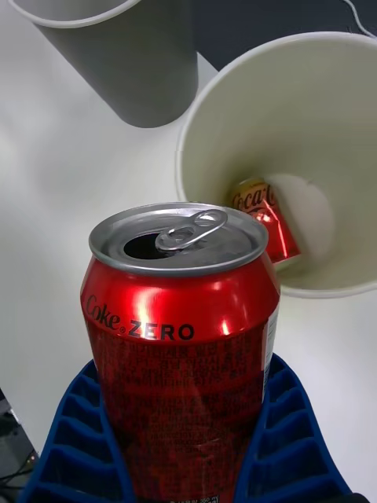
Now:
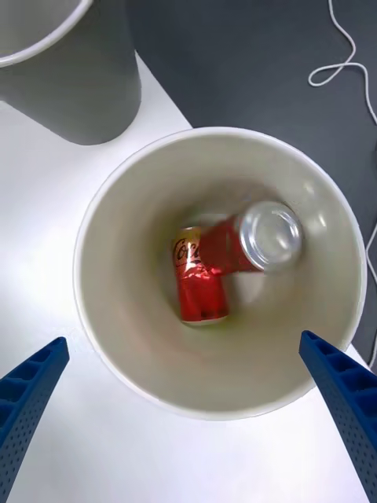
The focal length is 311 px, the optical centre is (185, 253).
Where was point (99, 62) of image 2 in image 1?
[173, 29]
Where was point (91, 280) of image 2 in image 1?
[187, 190]
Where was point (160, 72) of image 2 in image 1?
hidden
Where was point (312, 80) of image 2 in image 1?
hidden
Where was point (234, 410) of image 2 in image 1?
[346, 288]
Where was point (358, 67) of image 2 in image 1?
out of view
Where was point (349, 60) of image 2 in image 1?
out of view
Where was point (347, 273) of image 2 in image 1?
out of view
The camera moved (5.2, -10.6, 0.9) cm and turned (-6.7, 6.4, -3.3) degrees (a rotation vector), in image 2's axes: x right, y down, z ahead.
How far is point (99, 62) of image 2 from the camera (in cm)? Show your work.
Same point in image 1: (173, 29)
Lens distortion: too large to triangulate
Estimated depth ≈ 30.8 cm
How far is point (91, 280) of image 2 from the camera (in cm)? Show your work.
Same point in image 1: (187, 190)
Lens distortion: small
Without the rotation = (187, 190) rotated by (6.7, -6.4, 3.3) degrees = (156, 150)
Parallax in y = 150 - 280 = -130 px
Pixels from centre = 150 - 253 = -103 px
Depth = (focal length · move down - pixels from centre · move ahead) / parallax = (311 · (-10.6) - (-103) · 0.9) / (-130) = (-3296.6 - (-92.7)) / (-130) = -3203.9 / (-130) = 24.6 cm
